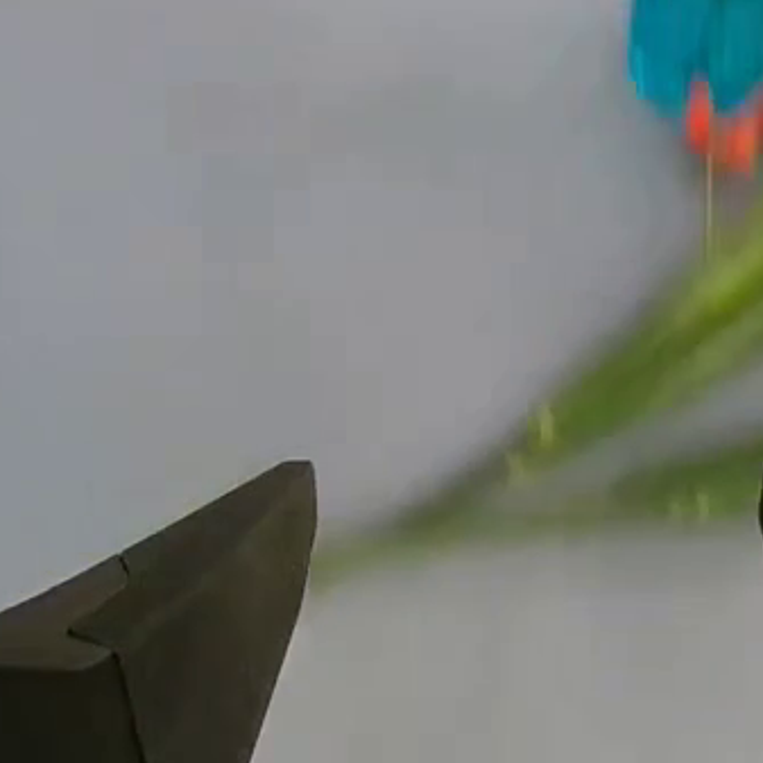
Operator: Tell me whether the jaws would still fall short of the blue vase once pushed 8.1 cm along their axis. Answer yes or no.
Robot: Yes
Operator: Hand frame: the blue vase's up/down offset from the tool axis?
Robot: Go 7.8 cm up.
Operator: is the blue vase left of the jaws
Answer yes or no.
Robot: No
